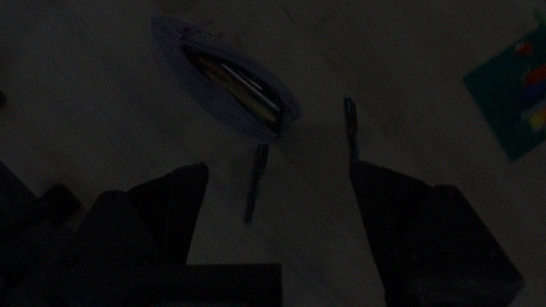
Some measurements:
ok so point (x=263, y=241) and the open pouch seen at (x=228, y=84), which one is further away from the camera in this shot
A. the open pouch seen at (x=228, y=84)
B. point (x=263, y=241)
B
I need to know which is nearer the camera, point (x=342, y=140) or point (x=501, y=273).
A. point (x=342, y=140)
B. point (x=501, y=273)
B
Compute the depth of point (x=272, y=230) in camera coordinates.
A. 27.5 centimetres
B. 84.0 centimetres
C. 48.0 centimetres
C
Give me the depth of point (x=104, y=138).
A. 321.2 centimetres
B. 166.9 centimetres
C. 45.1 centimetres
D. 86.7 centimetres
C
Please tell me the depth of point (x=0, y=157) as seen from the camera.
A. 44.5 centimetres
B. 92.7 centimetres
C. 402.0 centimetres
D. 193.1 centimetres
A
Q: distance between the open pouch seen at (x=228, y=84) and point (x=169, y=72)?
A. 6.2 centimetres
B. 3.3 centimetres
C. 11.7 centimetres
C
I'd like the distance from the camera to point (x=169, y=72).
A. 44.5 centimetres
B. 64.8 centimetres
A
